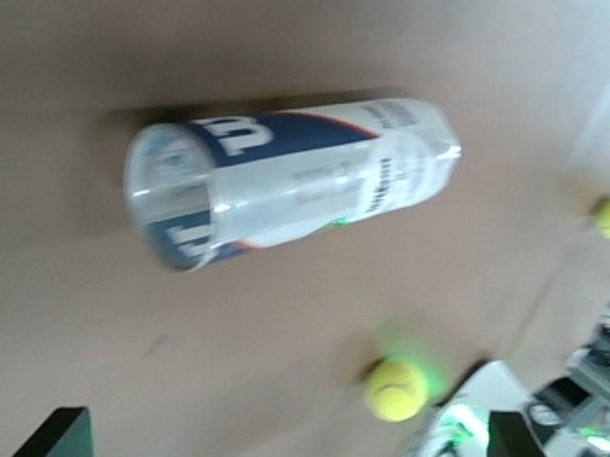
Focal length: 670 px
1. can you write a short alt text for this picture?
a clear labelled tube lies on a plain surface near yellow balls, with part of a robot or gripper in the lower right corner.
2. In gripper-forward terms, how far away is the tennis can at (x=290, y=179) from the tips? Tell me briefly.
18.5 cm more.
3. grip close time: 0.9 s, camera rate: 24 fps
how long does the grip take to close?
the grip takes 0.9 s to close.
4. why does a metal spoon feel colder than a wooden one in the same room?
metal conducts heat away from your hand faster than wood does, so it feels colder.
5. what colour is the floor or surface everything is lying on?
brownish beige
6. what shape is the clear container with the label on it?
it's a cylinder, like a tube lying on its side.
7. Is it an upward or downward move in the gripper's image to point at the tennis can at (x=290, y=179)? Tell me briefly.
Go up to aim at the tennis can at (x=290, y=179).
